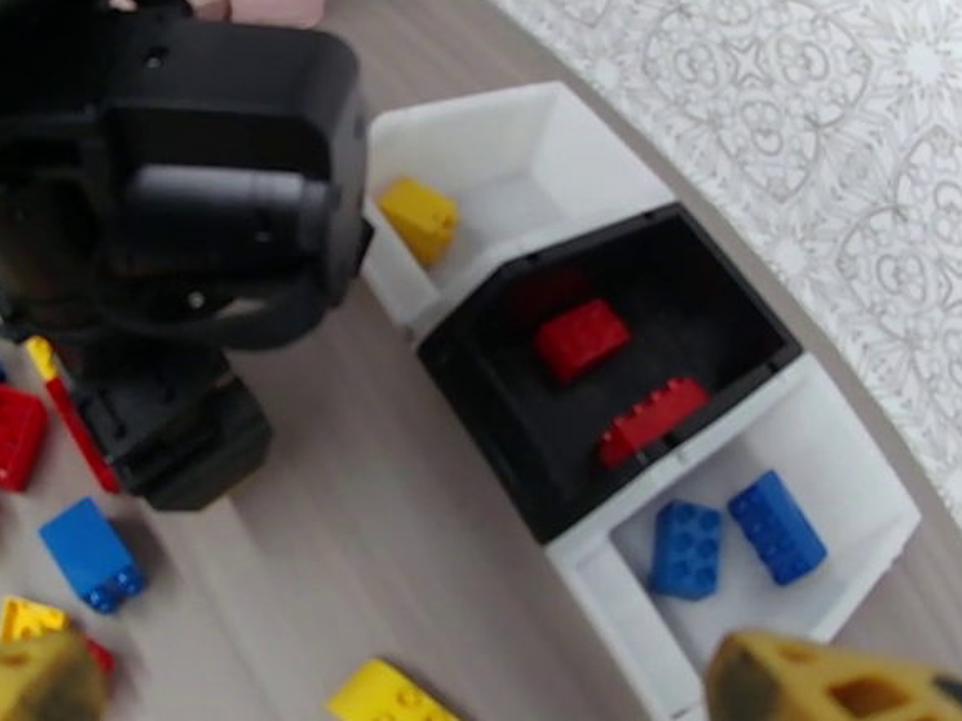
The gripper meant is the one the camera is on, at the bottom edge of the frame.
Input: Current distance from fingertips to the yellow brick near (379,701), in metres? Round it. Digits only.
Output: 0.21
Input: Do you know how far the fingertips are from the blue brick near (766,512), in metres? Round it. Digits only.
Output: 0.32
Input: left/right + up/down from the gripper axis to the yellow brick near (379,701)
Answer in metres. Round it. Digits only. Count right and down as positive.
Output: (-0.02, 0.17)
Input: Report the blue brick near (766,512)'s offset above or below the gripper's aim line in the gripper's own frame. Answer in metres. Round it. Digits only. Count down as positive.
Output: 0.15
